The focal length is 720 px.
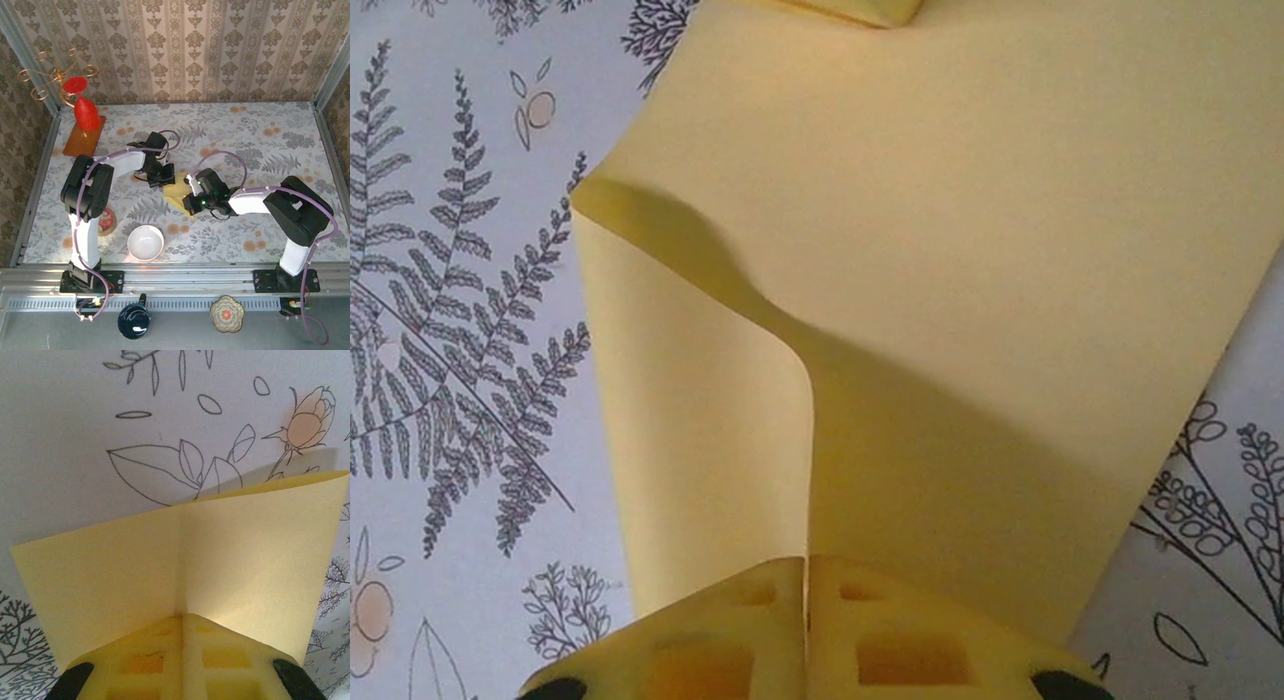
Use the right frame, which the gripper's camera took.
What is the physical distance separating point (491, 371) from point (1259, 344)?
0.395ft

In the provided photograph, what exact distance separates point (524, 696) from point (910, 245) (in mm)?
70

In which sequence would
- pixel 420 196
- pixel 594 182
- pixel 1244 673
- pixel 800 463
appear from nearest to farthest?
pixel 1244 673 → pixel 800 463 → pixel 594 182 → pixel 420 196

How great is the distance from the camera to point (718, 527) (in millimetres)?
107

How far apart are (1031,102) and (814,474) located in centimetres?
5.9

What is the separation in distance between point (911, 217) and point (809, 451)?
0.118ft

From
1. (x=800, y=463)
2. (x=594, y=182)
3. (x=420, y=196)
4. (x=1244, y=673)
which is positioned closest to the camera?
(x=1244, y=673)

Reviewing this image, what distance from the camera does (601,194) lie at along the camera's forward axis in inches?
4.87

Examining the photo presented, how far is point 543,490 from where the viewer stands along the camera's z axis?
122 mm

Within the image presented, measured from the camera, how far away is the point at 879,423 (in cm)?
9.9

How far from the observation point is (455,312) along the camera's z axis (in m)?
0.137

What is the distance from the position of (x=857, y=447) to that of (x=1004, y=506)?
2.1 centimetres

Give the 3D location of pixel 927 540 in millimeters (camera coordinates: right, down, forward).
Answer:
(14, 25, 95)

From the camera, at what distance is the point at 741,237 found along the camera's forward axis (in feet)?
0.367

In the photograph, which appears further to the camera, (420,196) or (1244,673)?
(420,196)

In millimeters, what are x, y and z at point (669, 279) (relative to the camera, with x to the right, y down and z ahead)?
(-24, -11, 114)

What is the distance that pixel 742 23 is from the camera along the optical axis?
0.117 metres

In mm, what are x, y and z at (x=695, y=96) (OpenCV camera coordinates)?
(-21, -43, 119)

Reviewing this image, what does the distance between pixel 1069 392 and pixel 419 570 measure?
0.117 metres

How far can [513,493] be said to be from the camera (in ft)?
0.410

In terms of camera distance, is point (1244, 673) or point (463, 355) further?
point (463, 355)

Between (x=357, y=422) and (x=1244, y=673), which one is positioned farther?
(x=357, y=422)

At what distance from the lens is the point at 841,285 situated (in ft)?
0.341
